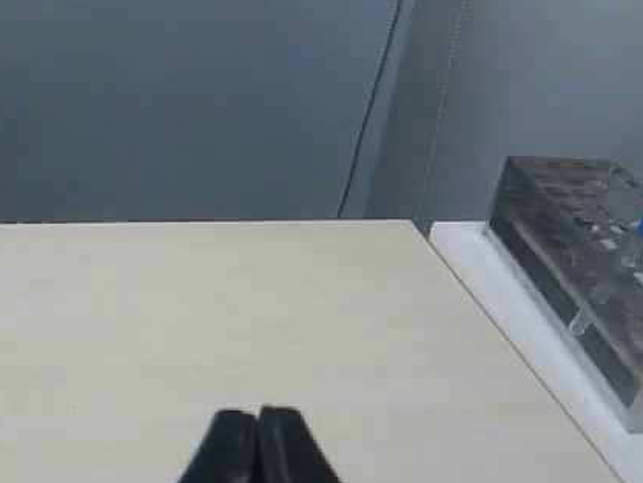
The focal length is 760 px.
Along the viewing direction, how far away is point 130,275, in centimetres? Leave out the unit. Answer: 62.6
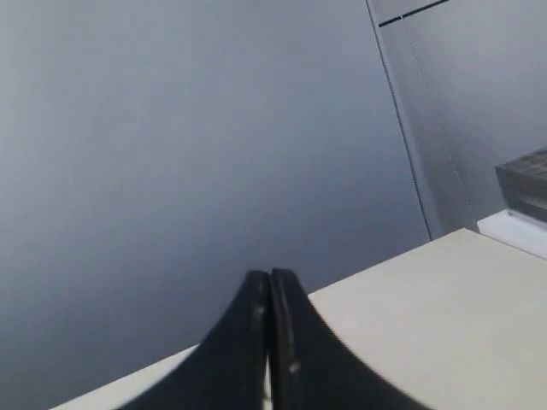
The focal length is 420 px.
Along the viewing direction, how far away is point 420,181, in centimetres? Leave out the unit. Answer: 87.1
